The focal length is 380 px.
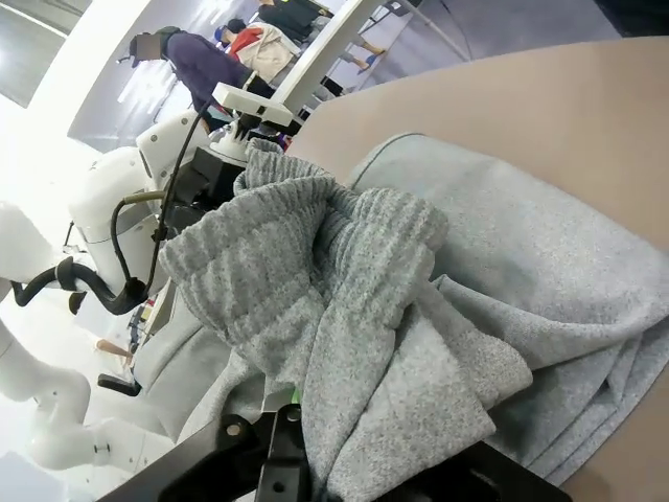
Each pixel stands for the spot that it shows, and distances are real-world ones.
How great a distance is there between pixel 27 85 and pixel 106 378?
2.986 meters

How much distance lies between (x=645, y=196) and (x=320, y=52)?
165.6 cm

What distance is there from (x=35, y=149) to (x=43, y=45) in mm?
1097

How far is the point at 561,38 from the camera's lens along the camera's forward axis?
138.8 cm

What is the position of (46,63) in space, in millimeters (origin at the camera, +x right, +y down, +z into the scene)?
(-2873, -2009, 2610)

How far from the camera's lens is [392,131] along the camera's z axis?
1.211 feet

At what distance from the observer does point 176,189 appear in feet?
1.040

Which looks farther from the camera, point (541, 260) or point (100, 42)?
point (100, 42)

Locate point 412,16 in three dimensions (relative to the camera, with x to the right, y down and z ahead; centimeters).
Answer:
(94.4, -299.2, 384.8)

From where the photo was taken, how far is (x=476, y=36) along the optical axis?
215.2 cm

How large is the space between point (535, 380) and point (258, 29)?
407.0 cm

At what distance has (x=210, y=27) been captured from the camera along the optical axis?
212.47 inches

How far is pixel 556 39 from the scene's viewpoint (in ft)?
4.672

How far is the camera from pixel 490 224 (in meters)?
0.184

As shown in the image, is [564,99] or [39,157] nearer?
[564,99]

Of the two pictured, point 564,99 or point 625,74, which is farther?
point 564,99

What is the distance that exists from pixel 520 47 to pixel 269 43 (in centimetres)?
256.1

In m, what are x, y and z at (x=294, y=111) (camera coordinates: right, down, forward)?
(-0.178, -0.683, 1.604)

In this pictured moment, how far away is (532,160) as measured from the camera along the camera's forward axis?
190 mm

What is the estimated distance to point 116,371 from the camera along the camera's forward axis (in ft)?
9.187

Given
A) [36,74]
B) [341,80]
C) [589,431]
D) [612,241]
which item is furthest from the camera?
[341,80]

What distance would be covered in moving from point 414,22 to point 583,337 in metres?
4.527

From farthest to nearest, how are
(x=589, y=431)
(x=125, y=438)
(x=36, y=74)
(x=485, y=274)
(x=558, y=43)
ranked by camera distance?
1. (x=36, y=74)
2. (x=558, y=43)
3. (x=125, y=438)
4. (x=485, y=274)
5. (x=589, y=431)
